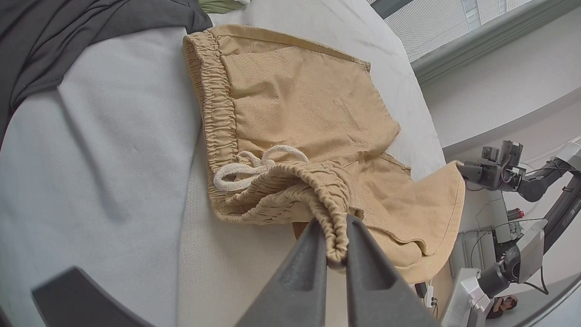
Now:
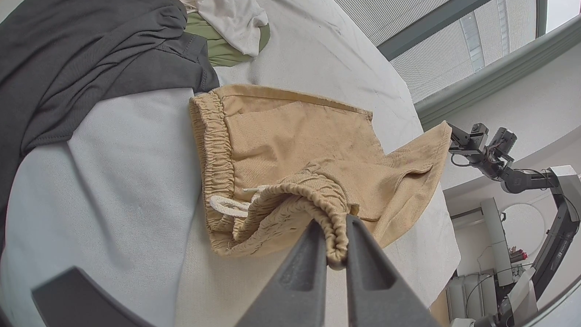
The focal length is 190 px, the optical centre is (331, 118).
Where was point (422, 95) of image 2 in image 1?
[417, 54]
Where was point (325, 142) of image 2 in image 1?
[324, 87]
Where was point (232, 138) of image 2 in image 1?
[229, 75]
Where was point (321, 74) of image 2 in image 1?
[315, 24]
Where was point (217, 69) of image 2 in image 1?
[209, 14]
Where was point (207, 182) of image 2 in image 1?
[206, 119]
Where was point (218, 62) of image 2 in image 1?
[210, 9]
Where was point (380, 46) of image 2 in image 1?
[372, 4]
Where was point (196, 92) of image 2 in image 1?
[189, 31]
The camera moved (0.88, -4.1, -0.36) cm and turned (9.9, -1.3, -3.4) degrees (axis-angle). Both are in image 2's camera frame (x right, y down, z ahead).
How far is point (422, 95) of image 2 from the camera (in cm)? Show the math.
Same point in image 1: (417, 54)
Lens distortion: too large to triangulate
Depth by eye ≈ 182.8 cm
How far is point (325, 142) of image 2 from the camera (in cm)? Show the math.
Same point in image 1: (324, 87)
Lens distortion: small
Corrected for the turn = (324, 87) rotated by (-9.9, 1.3, 3.4) degrees = (329, 120)
Shift in y = 120 - 142 = -22 px
Pixels from centre = 120 - 118 = 2 px
Depth = (focal length · move down - pixels from centre · move ahead) / shift = (190 · (-4.1) - 2 · (-0.36)) / (-22) = (-779 - (-0.72)) / (-22) = -778.28 / (-22) = 35.4 cm
